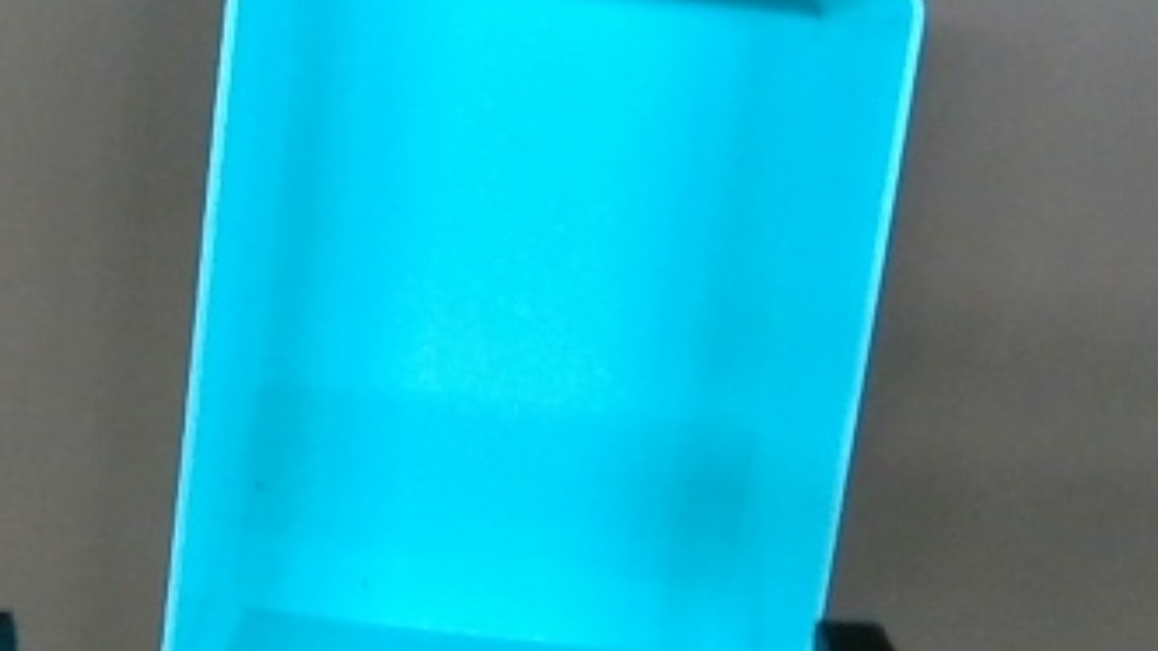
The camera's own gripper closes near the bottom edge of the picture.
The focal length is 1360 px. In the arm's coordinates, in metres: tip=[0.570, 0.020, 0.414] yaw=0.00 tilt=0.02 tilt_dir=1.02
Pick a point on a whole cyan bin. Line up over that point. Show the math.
Whole cyan bin: at (558, 183)
Spot straight below the gripper: (473, 197)
Offset right in the picture ≈ 0.036 m
Offset up in the picture ≈ 0.006 m
Picture right, in the arm's axes = (cos(yaw), sin(yaw)) = (cos(0.00), sin(0.00)) = (1.000, 0.000)
Picture up, in the arm's axes = (-sin(yaw), cos(yaw)) = (0.000, 1.000)
Move = offset right × picture right + offset up × picture up = 0.036 × (1.000, 0.000) + 0.006 × (0.000, 1.000) = (0.036, 0.006) m
Target = tip + move = (0.570, 0.020) + (0.036, 0.006) = (0.606, 0.026) m
Length of the move = √(0.036² + 0.006²) = 0.036 m
Lined up to begin with (within 0.02 m)? 0.036 ≥ 0.02, so no
